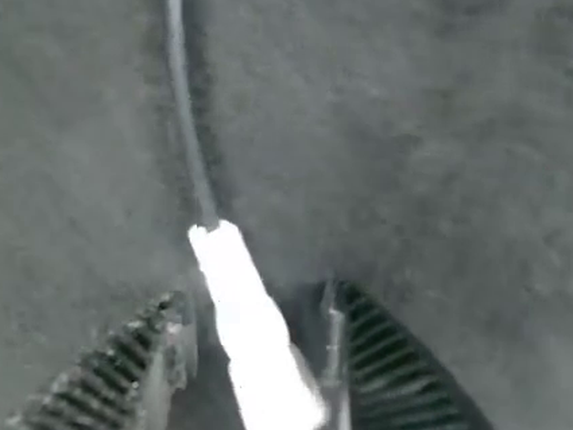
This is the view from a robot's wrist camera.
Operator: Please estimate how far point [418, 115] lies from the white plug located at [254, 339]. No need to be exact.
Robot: approx. 0.05 m
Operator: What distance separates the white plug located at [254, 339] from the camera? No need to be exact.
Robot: approx. 0.12 m
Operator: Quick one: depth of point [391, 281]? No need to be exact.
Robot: approx. 0.12 m
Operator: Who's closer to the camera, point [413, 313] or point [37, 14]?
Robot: point [37, 14]
